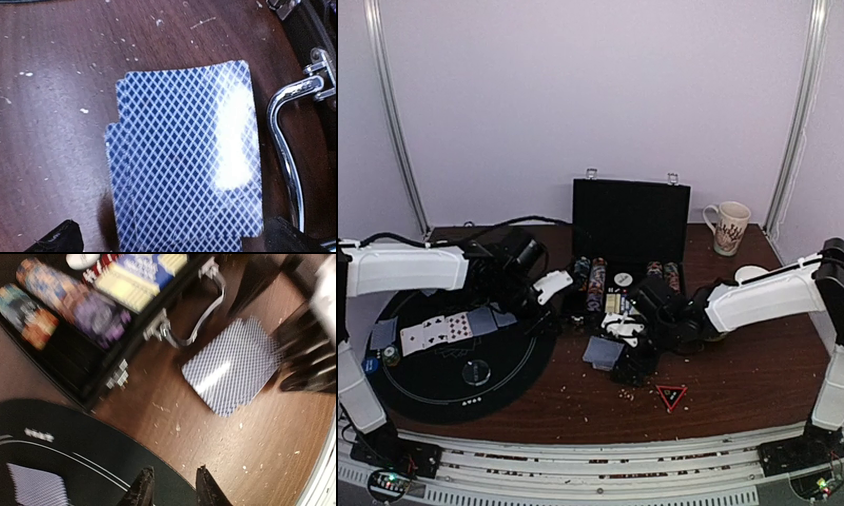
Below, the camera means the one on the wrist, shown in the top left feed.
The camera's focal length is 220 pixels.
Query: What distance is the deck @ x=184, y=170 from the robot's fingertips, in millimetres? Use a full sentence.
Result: The deck @ x=184, y=170 sits 31 mm from the gripper's fingertips.
